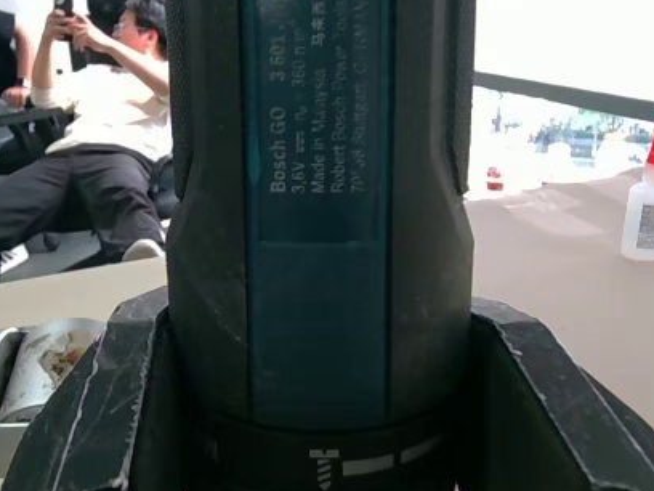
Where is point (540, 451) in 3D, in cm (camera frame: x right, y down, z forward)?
(2.1, 2.0, 6.4)

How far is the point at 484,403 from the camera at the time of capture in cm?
7.6

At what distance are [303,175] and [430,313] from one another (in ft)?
0.068

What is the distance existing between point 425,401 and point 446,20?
4.1 centimetres

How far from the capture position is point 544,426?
6.4cm

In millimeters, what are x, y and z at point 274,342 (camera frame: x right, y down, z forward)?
(-6, 10, 68)

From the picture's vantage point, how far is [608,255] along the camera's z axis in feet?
1.894

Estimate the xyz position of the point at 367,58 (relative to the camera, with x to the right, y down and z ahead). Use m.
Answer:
(0.004, -0.018, 0.062)

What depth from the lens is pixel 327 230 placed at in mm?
65

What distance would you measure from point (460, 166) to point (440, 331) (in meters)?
0.018

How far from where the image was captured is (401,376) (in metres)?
0.070

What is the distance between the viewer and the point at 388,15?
61 mm

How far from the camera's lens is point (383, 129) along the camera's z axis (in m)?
0.063

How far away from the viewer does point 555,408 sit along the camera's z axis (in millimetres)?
64

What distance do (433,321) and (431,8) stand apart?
33mm

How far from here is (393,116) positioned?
0.063 metres

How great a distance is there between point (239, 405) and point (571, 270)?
0.531 metres

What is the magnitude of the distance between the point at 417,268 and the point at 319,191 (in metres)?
0.014
